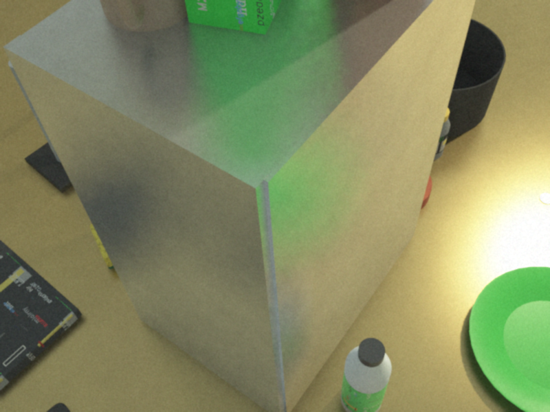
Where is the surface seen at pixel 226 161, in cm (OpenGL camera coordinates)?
(-3.2, 3.0, -41.1)

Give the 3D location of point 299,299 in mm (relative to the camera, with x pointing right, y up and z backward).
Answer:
(24, -90, -591)

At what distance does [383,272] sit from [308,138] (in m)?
0.510

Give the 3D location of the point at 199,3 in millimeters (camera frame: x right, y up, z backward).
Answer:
(-59, 159, -480)

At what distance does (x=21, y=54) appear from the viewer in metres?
0.484

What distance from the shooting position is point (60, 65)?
474mm

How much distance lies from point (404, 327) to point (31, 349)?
526 mm

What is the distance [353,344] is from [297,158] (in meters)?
0.505

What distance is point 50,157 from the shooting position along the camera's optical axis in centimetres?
107.1

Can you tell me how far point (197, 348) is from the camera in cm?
80.6

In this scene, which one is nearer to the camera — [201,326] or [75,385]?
[201,326]

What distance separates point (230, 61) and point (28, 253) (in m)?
0.646

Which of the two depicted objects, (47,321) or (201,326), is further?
(47,321)

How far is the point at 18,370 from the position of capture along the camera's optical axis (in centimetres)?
85.2

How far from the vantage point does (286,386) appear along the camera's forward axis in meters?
0.721

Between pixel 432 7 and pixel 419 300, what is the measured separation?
49.8cm

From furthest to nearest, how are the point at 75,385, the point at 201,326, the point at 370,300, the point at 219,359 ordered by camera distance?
the point at 370,300
the point at 75,385
the point at 219,359
the point at 201,326

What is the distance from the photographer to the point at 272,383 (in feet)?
2.299

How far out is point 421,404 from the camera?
0.809 metres

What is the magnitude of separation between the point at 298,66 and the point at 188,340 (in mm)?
464

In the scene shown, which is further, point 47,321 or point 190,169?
point 47,321

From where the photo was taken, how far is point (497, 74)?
1.004m

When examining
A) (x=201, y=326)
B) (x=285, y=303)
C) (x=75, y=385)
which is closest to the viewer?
(x=285, y=303)
